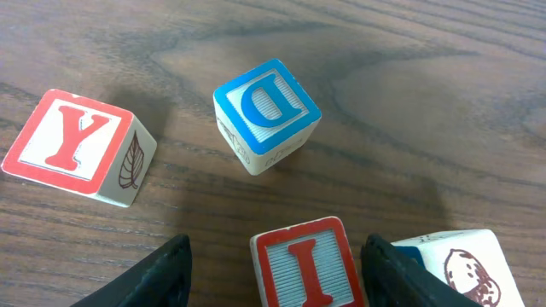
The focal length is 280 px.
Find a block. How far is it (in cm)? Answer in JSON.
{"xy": [82, 150], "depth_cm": 8.5}
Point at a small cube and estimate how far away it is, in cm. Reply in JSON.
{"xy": [302, 256], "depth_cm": 8.3}
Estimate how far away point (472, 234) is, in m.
0.094
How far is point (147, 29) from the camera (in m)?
0.135
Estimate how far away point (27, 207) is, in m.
0.104
